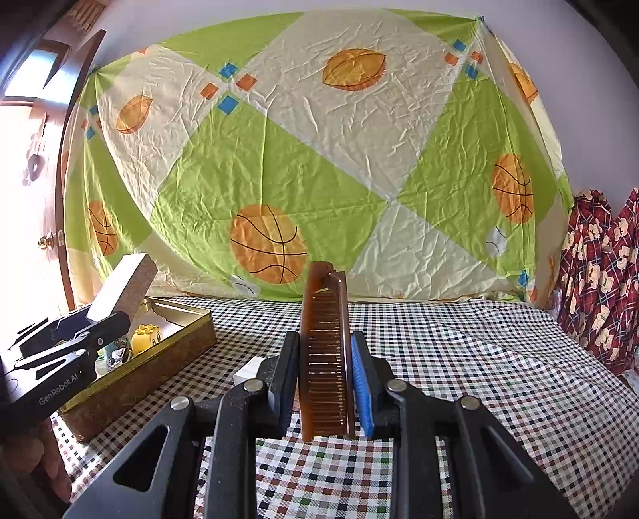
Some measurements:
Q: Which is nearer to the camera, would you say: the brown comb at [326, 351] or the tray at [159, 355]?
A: The brown comb.
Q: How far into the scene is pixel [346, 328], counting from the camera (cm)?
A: 11.7 cm.
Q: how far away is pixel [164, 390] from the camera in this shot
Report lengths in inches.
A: 8.9 in.
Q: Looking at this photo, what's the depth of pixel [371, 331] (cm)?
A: 38.8 cm.
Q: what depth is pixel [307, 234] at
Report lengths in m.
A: 0.457 m.
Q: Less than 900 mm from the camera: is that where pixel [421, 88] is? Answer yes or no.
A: Yes.
